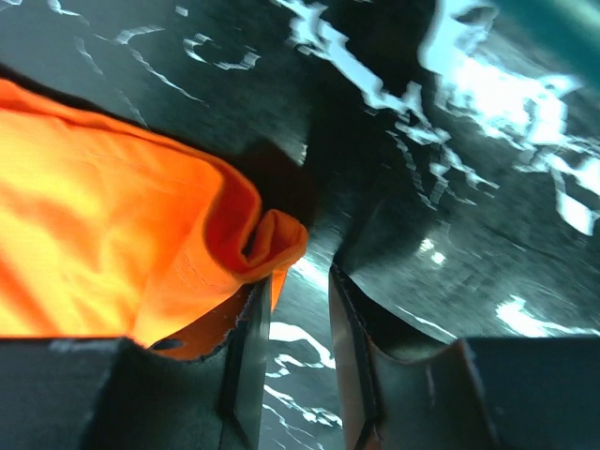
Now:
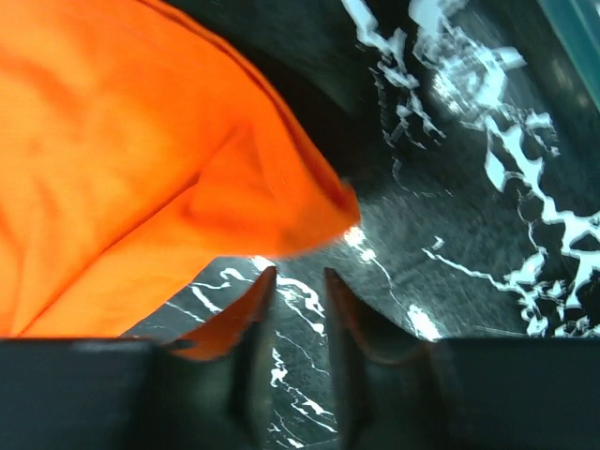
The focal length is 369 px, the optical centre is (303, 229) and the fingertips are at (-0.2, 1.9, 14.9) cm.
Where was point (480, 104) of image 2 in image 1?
[536, 142]
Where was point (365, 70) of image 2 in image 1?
[382, 135]
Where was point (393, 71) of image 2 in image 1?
[415, 129]
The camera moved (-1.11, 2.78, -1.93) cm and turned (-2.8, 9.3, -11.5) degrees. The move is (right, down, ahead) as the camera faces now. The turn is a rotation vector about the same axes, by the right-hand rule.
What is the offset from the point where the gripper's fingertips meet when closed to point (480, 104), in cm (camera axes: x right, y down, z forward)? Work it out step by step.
Same point in image 1: (536, 142)
Lens distortion: small
Without the rotation = (536, 142) rotated by (2.8, -9.3, 11.5) degrees = (474, 170)
Shift in y = 170 − 104 = 66 px
Pixels from centre = 170 − 229 = -59 px
Depth = (focal length × move down − pixels from centre × move ahead) ÷ shift = (369 × 2.78 − (-59) × (-1.93)) ÷ 66 = (1025.82 − 113.87) ÷ 66 = 911.95 ÷ 66 = 13.8 cm
Right of the camera = (x − centre x) × depth ÷ focal length = (480 − 303) × 13.8 ÷ 369 = 6.6 cm
Down from the camera = (y − centre y) × depth ÷ focal length = (104 − 229) × 13.8 ÷ 369 = -4.7 cm
From the fingertips = (right, down, depth) − fingertips = (6.6, -4.7, 13.8) − (-0.2, 1.9, 14.9) = (6.8, -6.6, -1.1) cm
If I closed now, would that point be between the fingertips? no
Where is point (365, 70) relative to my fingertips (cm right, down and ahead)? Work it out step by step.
Same point in image 1: (382, 135)
Lens distortion: small
Without the rotation = (382, 135) rotated by (2.8, -9.3, 11.5) degrees = (341, 130)
Shift in y = 130 − 70 = 60 px
Pixels from centre = 130 − 229 = -99 px
Depth = (focal length × move down − pixels from centre × move ahead) ÷ shift = (369 × 2.78 − (-99) × (-1.93)) ÷ 60 = (1025.82 − 191.07) ÷ 60 = 834.75 ÷ 60 = 13.9 cm
Right of the camera = (x − centre x) × depth ÷ focal length = (365 − 303) × 13.9 ÷ 369 = 2.3 cm
Down from the camera = (y − centre y) × depth ÷ focal length = (70 − 229) × 13.9 ÷ 369 = -6.0 cm
From the fingertips = (right, down, depth) − fingertips = (2.3, -6.0, 13.9) − (-0.2, 1.9, 14.9) = (2.5, -7.9, -1.0) cm
If I closed now, would that point be between the fingertips? no
